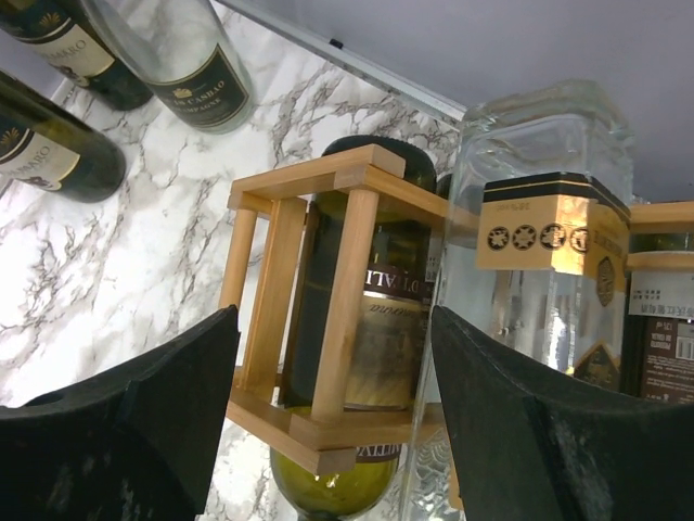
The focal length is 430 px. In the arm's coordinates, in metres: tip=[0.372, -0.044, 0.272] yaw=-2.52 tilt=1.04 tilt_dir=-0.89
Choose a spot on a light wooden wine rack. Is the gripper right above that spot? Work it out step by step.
Light wooden wine rack: at (321, 440)
Going straight down, the gripper lands at: (342, 321)
Error right in the image ≈ -0.008 m
Error up in the image ≈ -0.045 m
Image right, in the arm's axes = (cos(yaw), sin(yaw)) = (cos(-2.52), sin(-2.52)) = (-0.813, -0.582)
Image up, in the arm's axes = (-sin(yaw), cos(yaw)) = (0.582, -0.813)
Move = error right × image right + error up × image up = -0.008 × (-0.813, -0.582) + (-0.045) × (0.582, -0.813) = (-0.020, 0.041) m
New position = tip + move = (0.372, -0.044) + (-0.020, 0.041) = (0.352, -0.003) m
Distance to move = √((-0.020)² + 0.041²) = 0.046 m
Lined up (within 0.02 m)? 0.046 ≥ 0.02, so no
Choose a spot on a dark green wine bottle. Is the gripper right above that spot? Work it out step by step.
Dark green wine bottle: at (384, 371)
Going straight down, the gripper lands at: (342, 321)
Error right in the image ≈ 0.015 m
Error up in the image ≈ -0.024 m
Image right, in the arm's axes = (cos(yaw), sin(yaw)) = (cos(-2.52), sin(-2.52)) = (-0.813, -0.582)
Image up, in the arm's axes = (-sin(yaw), cos(yaw)) = (0.582, -0.813)
Move = error right × image right + error up × image up = 0.015 × (-0.813, -0.582) + (-0.024) × (0.582, -0.813) = (-0.026, 0.011) m
New position = tip + move = (0.372, -0.044) + (-0.026, 0.011) = (0.346, -0.033) m
Distance to move = √((-0.026)² + 0.011²) = 0.028 m
Lined up (within 0.02 m)? 0.028 ≥ 0.02, so no
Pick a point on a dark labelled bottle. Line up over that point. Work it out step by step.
Dark labelled bottle: at (51, 152)
Going straight down, the gripper lands at: (342, 321)
Error right in the image ≈ -0.255 m
Error up in the image ≈ 0.143 m
Image right, in the arm's axes = (cos(yaw), sin(yaw)) = (cos(-2.52), sin(-2.52)) = (-0.813, -0.582)
Image up, in the arm's axes = (-sin(yaw), cos(yaw)) = (0.582, -0.813)
Move = error right × image right + error up × image up = -0.255 × (-0.813, -0.582) + 0.143 × (0.582, -0.813) = (0.291, 0.032) m
New position = tip + move = (0.372, -0.044) + (0.291, 0.032) = (0.663, -0.012) m
Distance to move = √(0.291² + 0.032²) = 0.293 m
Lined up to begin with (within 0.02 m)? 0.293 ≥ 0.02, so no
